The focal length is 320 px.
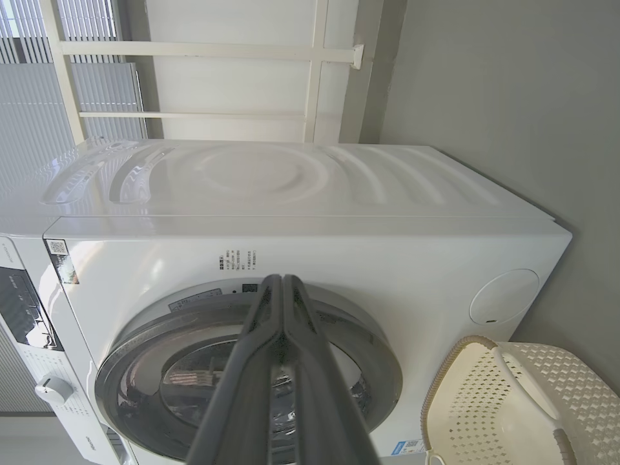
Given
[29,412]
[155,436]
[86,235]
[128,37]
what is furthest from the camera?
[29,412]

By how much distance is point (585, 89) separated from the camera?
1.403ft

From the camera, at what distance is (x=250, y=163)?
0.552 m

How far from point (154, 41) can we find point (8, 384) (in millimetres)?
1919

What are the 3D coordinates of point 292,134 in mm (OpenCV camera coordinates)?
(-59, -352, 1124)

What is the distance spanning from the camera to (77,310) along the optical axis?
1.237 feet

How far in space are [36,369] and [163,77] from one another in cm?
89.7

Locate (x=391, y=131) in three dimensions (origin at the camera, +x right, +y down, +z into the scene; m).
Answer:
(0.246, -0.304, 0.976)

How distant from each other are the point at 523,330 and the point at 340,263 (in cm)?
34.1

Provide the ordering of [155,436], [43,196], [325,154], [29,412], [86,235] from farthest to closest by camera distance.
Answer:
[29,412] → [325,154] → [155,436] → [43,196] → [86,235]

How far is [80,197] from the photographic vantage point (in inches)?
16.01

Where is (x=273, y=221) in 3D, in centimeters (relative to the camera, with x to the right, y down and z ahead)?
(-4.5, -1.4, 39.1)

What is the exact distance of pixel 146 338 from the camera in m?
0.356

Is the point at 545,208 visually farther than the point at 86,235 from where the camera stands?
Yes

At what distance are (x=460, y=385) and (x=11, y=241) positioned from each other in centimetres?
66.7

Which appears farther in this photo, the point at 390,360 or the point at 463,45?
the point at 463,45

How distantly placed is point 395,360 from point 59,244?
1.465ft

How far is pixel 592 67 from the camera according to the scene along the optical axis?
415mm

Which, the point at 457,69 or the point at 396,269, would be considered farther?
the point at 457,69

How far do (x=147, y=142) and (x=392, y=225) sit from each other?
0.521 meters

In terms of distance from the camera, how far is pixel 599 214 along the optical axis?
41.7 centimetres

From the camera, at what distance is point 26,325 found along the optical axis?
38.2cm

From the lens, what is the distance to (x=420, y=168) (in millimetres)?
586
